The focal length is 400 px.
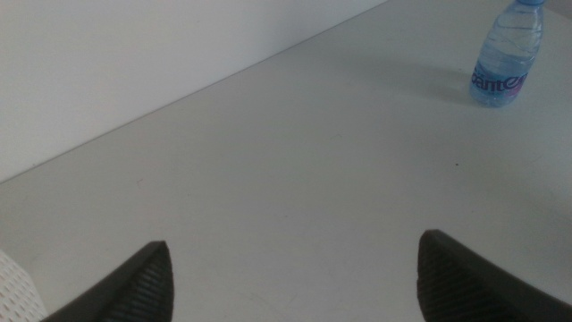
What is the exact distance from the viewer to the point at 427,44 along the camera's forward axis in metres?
0.687

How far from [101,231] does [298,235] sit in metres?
0.249

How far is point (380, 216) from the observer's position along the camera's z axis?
0.480 metres

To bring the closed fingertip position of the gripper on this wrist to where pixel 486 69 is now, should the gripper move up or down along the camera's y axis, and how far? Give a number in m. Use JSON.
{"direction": "up", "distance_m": 0.148}

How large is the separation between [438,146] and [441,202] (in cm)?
9.1

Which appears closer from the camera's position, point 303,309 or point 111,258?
point 303,309

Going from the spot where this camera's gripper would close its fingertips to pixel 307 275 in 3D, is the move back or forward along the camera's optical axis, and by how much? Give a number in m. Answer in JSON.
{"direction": "forward", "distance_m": 0.321}

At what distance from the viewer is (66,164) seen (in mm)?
595

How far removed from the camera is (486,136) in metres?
0.539

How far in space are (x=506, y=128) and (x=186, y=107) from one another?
469mm

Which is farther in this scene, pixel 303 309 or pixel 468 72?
pixel 468 72

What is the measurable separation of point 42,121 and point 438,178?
0.528 metres

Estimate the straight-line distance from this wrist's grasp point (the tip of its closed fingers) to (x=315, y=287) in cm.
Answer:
32.9

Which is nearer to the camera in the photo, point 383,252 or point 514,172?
point 383,252

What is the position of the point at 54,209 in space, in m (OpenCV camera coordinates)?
(-0.306, 0.064, 0.540)

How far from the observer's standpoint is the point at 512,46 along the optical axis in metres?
0.477

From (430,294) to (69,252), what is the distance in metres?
0.493

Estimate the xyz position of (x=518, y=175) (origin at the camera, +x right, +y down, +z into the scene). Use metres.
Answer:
(0.283, 0.017, 0.494)

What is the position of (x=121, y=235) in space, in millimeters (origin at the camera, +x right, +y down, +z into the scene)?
(-202, 92, 502)

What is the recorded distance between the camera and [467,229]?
45.5 cm

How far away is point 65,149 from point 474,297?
0.631m

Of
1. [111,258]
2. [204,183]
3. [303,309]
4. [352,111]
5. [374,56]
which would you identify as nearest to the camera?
[303,309]

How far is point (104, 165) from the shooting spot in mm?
584

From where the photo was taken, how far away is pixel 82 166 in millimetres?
587

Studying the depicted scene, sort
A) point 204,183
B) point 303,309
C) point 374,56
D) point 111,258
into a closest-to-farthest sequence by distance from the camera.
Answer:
point 303,309 < point 111,258 < point 204,183 < point 374,56

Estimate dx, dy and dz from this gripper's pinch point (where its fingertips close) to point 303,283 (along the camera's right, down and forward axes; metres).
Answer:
(0.015, 0.099, 0.316)

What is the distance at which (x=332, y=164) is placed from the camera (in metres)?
0.542
